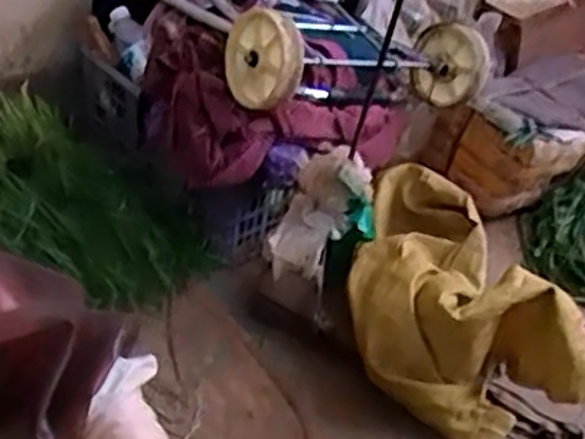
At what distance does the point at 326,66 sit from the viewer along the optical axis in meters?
1.215

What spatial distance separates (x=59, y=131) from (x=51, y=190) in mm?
156

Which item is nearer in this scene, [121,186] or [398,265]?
[398,265]

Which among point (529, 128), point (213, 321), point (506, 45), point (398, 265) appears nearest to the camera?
point (398, 265)

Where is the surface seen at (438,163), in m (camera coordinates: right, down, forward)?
(0.266, -0.103, 1.559)

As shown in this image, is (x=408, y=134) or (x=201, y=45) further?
(x=408, y=134)

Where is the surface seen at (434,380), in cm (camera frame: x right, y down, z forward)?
(17.8, 20.4, 106.9)

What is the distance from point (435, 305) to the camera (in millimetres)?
1026

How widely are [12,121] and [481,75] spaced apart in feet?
2.597

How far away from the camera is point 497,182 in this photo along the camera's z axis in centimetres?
149.0

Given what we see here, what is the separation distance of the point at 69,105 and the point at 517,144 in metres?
0.776

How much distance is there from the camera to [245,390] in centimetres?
115.4

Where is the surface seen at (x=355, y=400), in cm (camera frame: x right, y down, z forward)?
(8.5, 24.9, 114.8)

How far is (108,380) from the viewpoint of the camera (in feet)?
1.348

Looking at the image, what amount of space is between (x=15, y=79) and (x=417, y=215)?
74.3 centimetres

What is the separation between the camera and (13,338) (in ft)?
1.264

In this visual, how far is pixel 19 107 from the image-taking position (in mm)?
1424

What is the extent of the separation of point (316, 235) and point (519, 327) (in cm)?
29.0

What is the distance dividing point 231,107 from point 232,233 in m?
0.258

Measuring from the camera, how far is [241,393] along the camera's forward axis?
45.49 inches

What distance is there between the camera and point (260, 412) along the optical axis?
1123 millimetres

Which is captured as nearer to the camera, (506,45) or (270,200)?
(270,200)

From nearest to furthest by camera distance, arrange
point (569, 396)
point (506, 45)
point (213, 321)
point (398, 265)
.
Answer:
point (569, 396) < point (398, 265) < point (213, 321) < point (506, 45)
